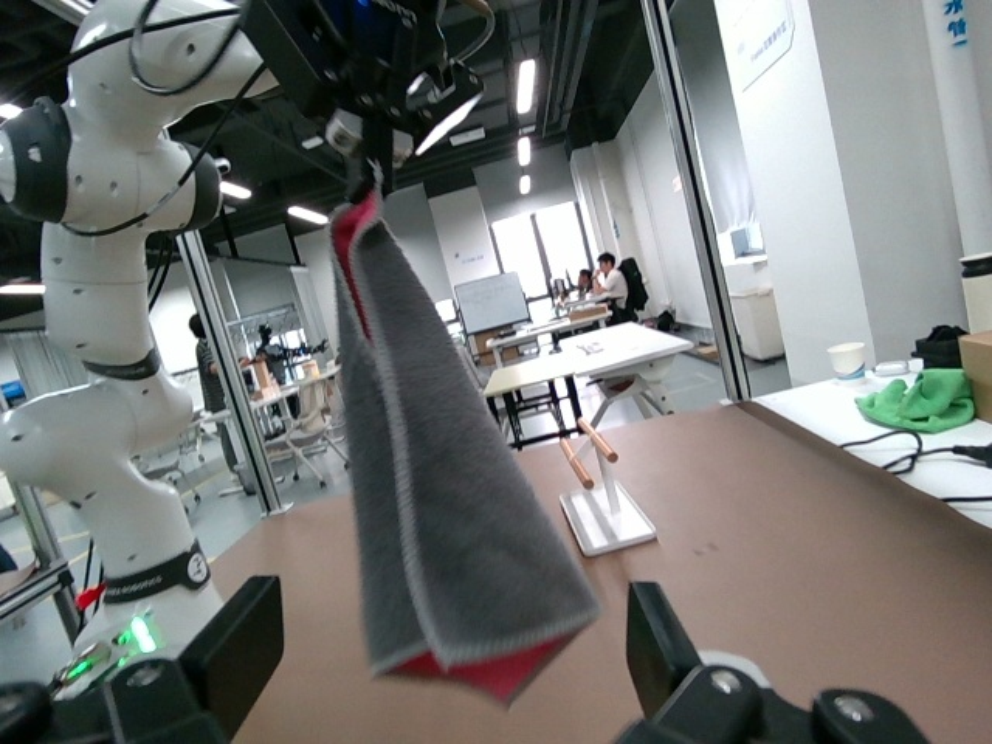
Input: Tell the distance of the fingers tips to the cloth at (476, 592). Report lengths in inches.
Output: 2.6
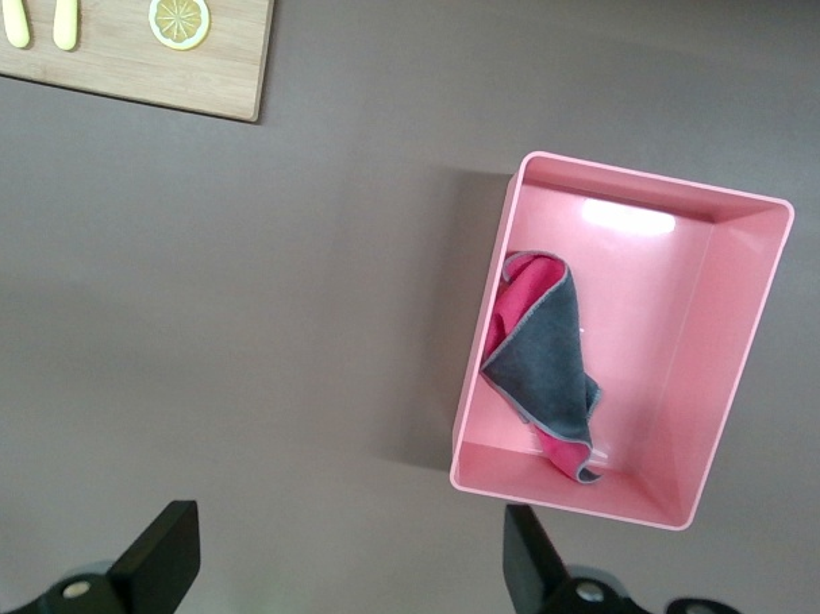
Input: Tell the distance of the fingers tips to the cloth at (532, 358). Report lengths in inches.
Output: 16.7
